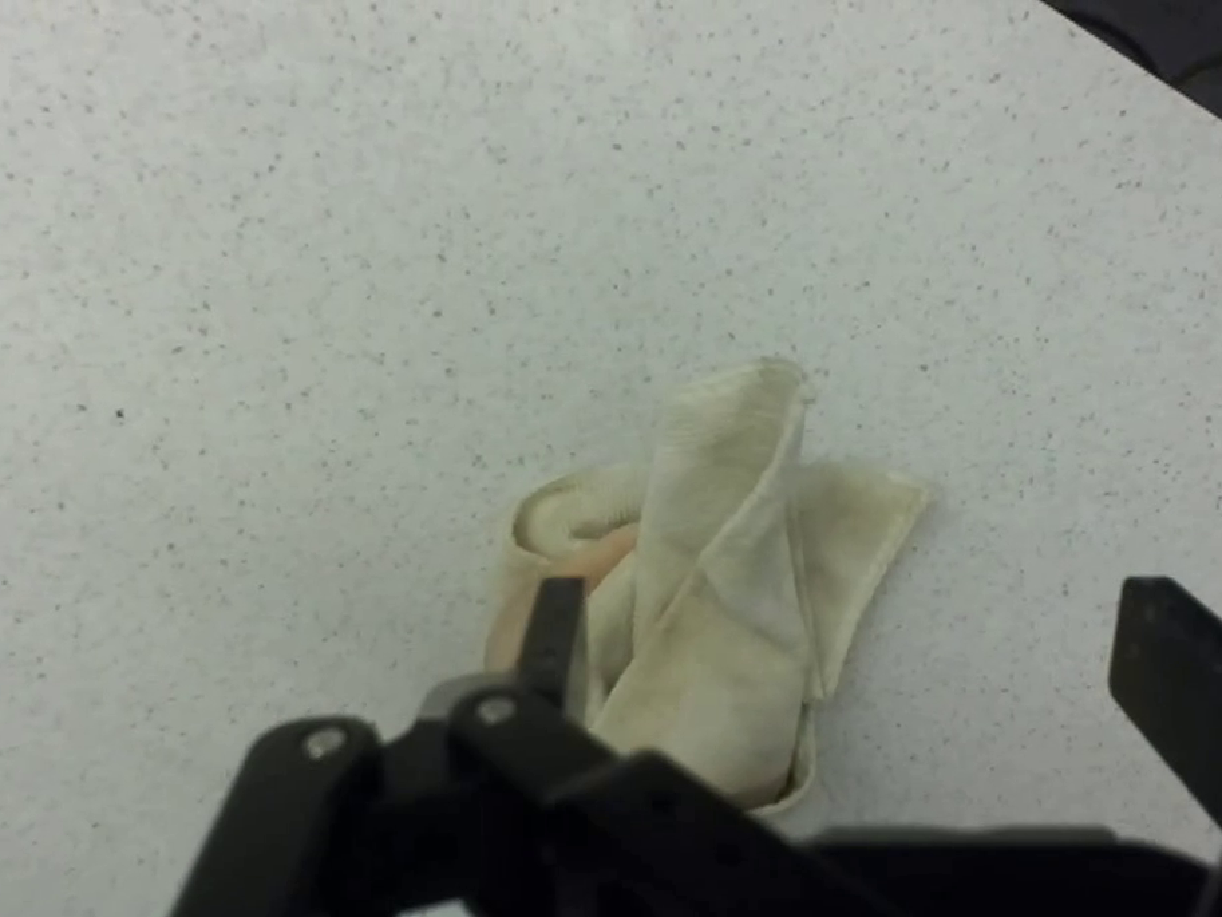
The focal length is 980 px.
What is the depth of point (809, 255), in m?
0.314
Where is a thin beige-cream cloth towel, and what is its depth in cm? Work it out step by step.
Pixel: (726, 607)
Edge pixels: (537, 490), (857, 622)
Size in the image = √((857 - 537)² + (622 - 490)²) = 346 px
Physical size ≈ 12.3 cm
Depth = focal length · physical size / size in the image = 980 · 12.3 / 346 = 34.8 cm
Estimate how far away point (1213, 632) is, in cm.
13.4
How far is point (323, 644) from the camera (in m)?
0.342
